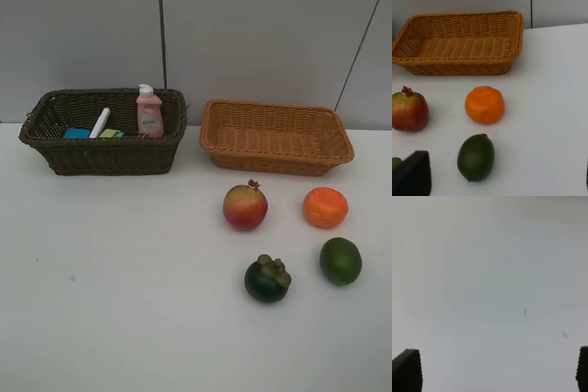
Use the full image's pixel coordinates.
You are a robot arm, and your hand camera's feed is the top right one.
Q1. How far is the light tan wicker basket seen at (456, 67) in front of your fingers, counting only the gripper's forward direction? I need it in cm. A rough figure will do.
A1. approximately 42 centimeters

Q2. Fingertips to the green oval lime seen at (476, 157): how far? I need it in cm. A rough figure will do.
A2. approximately 25 centimeters

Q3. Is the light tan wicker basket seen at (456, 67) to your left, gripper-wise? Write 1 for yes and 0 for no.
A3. 1

